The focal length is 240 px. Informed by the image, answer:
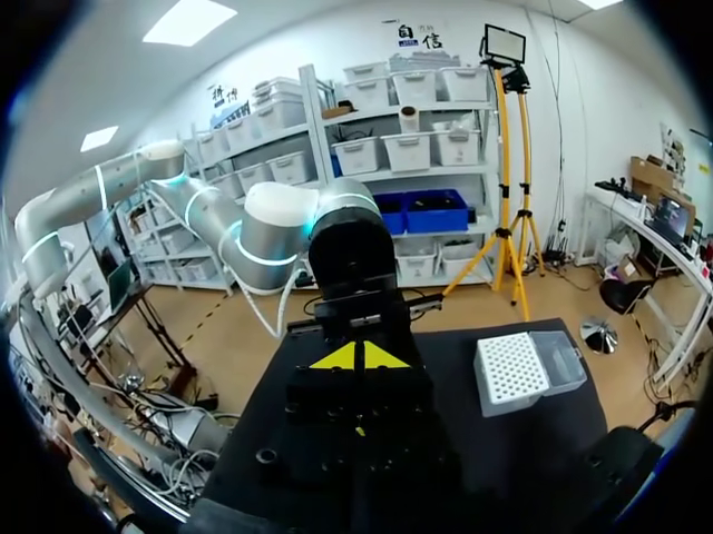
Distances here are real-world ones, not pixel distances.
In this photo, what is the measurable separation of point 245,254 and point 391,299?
9.17 inches

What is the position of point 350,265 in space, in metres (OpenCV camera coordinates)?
(-0.009, 0.004, 0.196)

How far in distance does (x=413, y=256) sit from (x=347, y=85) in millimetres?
1294

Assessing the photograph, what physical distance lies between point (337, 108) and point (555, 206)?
2089mm

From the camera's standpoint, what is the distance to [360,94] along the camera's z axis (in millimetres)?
1260

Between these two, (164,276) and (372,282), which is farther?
(164,276)

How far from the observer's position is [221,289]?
239.2cm

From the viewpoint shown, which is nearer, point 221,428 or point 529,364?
point 529,364

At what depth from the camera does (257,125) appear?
1.426 metres

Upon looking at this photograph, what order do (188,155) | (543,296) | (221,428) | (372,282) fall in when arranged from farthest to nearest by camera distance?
(188,155)
(543,296)
(221,428)
(372,282)

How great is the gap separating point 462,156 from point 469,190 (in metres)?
0.649

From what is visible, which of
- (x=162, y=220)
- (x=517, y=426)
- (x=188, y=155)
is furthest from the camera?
(x=162, y=220)

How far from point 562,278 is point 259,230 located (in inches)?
91.28

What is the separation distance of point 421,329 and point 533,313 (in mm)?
864

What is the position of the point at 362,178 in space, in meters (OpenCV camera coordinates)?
(0.008, -0.530, 1.467)

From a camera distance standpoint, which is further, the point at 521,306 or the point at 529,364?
the point at 521,306

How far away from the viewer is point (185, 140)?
1.572 m

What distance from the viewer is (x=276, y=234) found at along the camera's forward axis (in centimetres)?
29.7

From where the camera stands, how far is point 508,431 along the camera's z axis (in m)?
0.239

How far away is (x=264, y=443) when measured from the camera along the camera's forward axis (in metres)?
0.291

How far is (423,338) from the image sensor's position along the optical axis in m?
0.471

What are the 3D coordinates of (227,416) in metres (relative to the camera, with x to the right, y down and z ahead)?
(-0.804, 0.944, 1.010)

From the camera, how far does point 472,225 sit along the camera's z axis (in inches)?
58.84
